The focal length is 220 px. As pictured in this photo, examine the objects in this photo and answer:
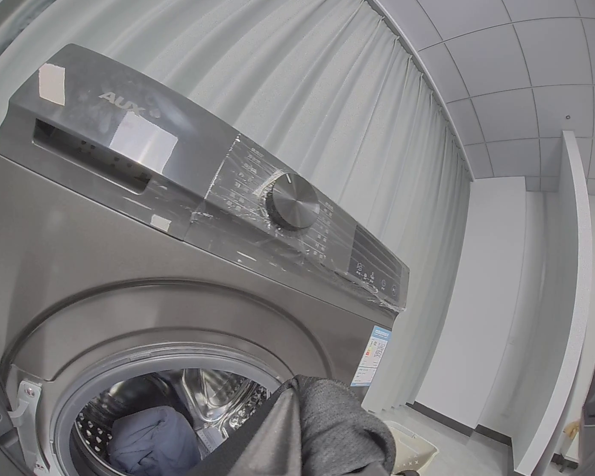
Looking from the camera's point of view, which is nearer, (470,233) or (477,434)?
(477,434)

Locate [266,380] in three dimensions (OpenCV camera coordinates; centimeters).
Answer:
(-3.7, 16.5, 22.5)

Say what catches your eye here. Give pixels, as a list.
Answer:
- grey garment [340,433]

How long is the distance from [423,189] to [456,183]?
92.4 cm

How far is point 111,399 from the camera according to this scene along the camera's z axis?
0.332m

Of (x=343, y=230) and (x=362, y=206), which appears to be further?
(x=362, y=206)

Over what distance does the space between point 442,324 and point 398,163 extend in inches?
69.08

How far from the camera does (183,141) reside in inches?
6.90

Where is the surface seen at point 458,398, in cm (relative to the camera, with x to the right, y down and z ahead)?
(158.8, 149.1, 148.5)

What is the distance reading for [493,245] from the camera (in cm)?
193.3

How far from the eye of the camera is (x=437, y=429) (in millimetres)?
1343

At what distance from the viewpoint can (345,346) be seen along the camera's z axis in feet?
0.962

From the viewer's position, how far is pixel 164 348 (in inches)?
6.71

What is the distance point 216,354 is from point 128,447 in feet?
1.232

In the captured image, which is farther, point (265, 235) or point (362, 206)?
point (362, 206)

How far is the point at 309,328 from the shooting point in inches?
10.04

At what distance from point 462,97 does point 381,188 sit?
1585mm

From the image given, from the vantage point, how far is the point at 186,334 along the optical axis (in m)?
0.188
